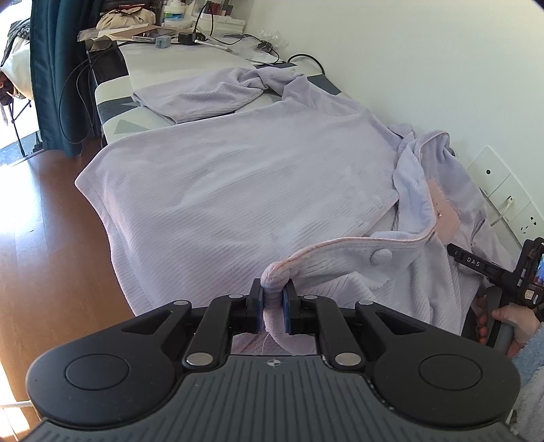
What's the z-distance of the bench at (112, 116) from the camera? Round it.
Around 31 cm.
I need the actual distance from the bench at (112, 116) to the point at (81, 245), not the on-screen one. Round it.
It's about 79 cm.
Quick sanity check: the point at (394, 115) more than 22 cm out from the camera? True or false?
True
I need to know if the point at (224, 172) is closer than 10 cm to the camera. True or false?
False
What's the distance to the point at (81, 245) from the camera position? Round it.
Looks like 82 cm.
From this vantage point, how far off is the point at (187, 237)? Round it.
It's 22 cm away.
